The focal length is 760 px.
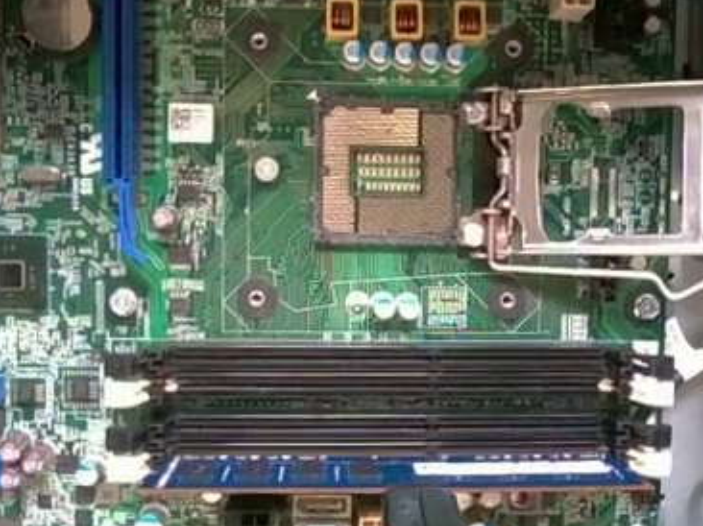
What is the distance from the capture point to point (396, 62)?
225 mm

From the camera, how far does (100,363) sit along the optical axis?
0.23m

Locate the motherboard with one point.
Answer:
[229, 240]

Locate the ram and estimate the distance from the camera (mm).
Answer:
(385, 471), 210 mm

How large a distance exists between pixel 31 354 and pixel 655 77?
20.5 cm

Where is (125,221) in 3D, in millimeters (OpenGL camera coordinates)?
(-62, 11, -211)

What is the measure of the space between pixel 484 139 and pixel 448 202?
0.02 meters

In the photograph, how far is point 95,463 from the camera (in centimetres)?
22.7

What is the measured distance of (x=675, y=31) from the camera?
0.23 metres

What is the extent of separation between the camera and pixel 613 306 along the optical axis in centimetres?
23.1

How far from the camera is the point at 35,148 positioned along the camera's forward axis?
223mm

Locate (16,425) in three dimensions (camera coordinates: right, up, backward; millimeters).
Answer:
(-100, -48, -226)

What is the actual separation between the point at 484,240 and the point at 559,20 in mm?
70

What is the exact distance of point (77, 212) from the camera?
0.737ft

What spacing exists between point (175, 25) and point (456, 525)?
161 millimetres

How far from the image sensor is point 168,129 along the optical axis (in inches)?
8.84
